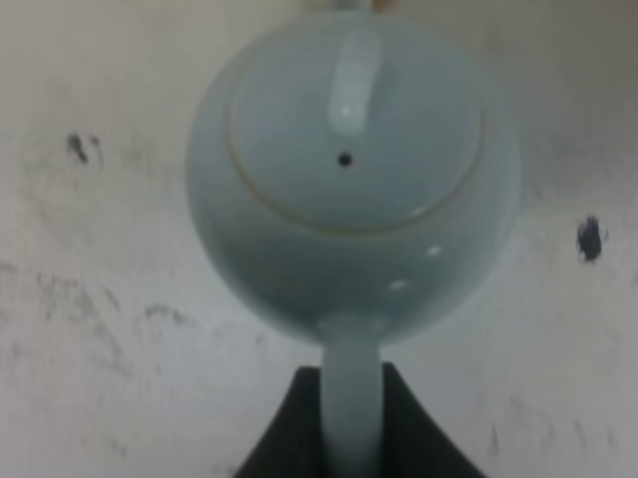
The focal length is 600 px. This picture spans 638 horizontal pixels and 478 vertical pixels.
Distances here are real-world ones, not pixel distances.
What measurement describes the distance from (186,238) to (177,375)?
4.9 cm

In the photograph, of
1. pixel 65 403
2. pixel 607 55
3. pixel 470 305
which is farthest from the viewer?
pixel 65 403

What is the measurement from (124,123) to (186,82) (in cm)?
2.4

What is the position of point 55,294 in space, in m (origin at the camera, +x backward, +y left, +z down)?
(-0.206, 0.089, 0.018)

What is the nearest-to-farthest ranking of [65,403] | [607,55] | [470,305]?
[607,55], [470,305], [65,403]

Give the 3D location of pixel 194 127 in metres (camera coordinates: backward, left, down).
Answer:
(-0.176, 0.036, -0.033)

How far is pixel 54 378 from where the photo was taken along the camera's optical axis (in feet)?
0.702

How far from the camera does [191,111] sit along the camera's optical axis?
183 millimetres

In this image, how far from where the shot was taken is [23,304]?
0.683 ft

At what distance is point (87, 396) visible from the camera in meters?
0.214

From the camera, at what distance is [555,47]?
165 mm

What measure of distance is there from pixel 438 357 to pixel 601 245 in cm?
5.9

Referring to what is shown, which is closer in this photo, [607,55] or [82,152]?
[607,55]

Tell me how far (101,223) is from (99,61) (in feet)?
0.166

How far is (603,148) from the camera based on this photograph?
170 mm

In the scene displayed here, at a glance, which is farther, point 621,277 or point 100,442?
point 100,442

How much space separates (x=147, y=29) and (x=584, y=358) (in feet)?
0.540

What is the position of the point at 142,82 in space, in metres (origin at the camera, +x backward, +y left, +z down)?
(-0.183, 0.053, -0.048)

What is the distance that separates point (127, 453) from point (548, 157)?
173mm

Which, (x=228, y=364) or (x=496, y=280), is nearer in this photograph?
(x=496, y=280)

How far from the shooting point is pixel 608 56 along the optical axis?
164 millimetres

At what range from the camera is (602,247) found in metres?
0.177

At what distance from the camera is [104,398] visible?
0.213 metres
